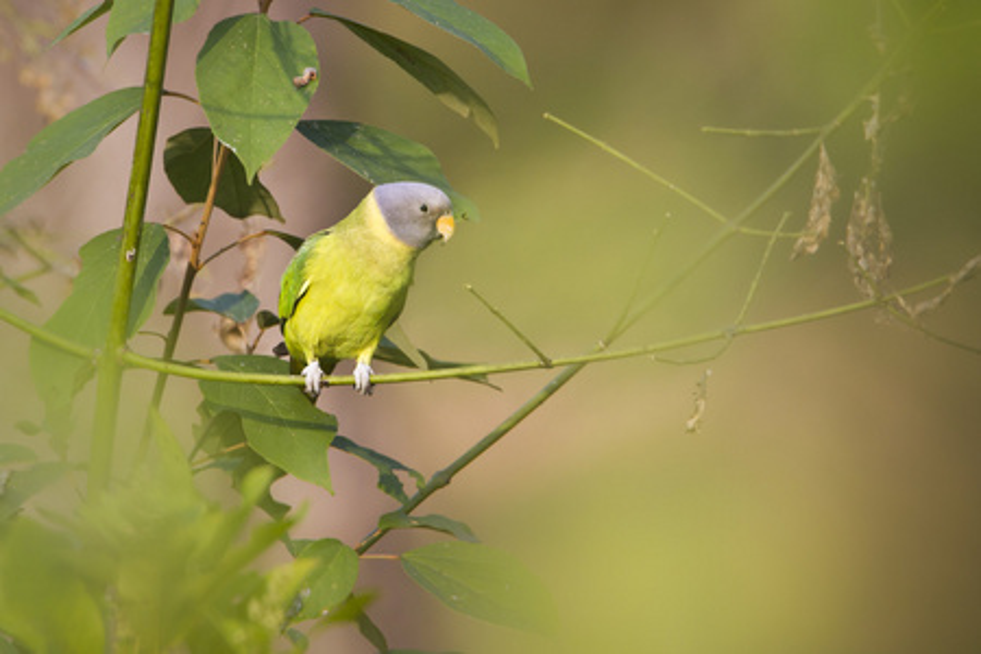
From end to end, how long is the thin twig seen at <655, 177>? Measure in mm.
Looks like 158 mm.
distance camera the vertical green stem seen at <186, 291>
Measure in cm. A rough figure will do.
Its depth is about 131 cm.
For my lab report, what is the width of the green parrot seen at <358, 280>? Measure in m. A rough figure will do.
Best guess: 0.10 m.
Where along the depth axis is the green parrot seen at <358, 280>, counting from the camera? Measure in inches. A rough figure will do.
Around 63 in.
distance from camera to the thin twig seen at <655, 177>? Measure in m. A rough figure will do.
The camera is 1.16 m from the thin twig seen at <655, 177>.
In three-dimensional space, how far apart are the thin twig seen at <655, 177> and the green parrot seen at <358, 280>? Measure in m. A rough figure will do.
It's about 0.49 m.
